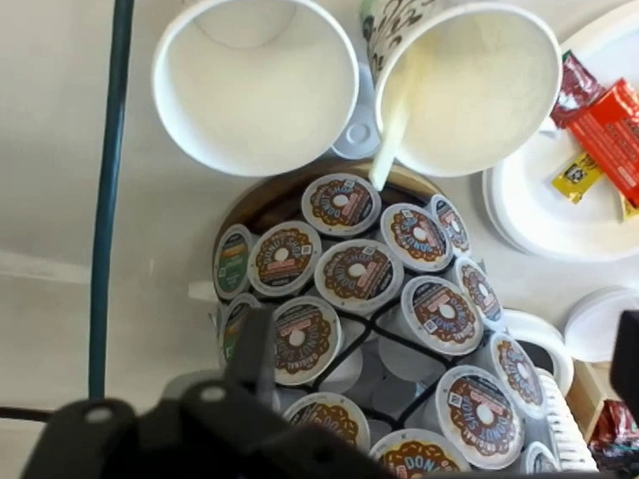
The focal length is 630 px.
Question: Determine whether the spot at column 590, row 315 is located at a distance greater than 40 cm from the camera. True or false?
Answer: True

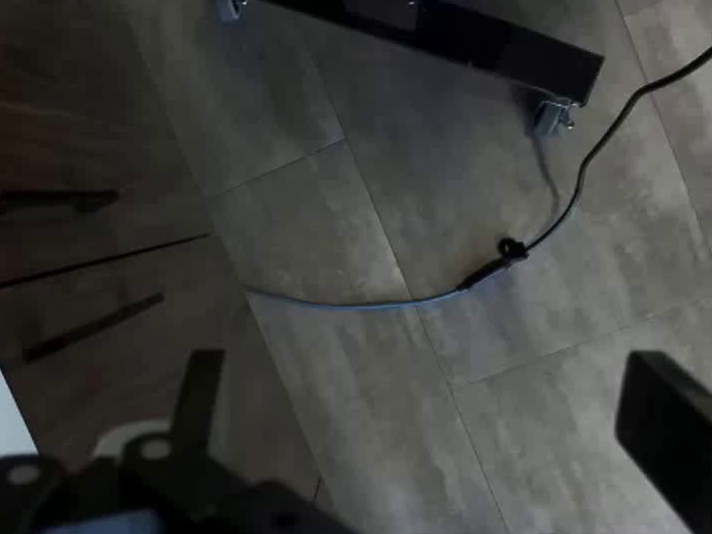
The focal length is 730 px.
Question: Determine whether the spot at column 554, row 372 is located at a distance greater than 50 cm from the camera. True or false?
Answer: True

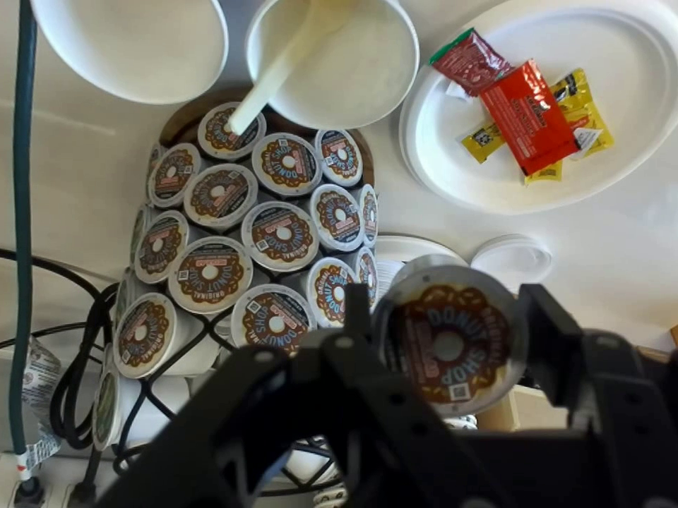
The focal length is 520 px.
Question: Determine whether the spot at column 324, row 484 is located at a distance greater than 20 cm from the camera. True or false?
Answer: True

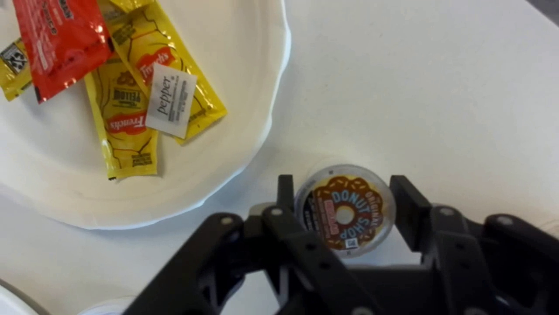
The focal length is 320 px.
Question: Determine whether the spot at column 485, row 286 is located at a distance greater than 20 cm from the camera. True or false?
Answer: False

